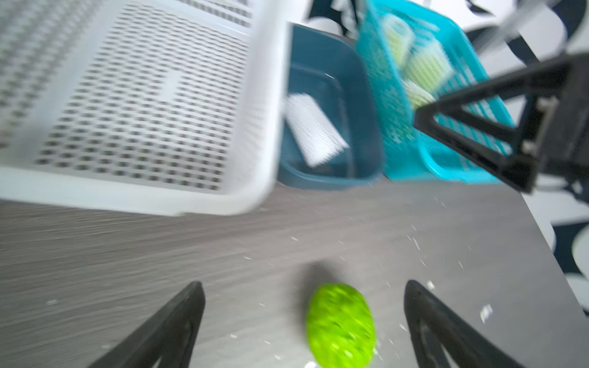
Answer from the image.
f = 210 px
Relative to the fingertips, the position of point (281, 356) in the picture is lower.
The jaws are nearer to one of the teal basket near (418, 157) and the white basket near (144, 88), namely the teal basket.
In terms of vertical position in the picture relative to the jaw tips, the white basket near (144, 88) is further up.
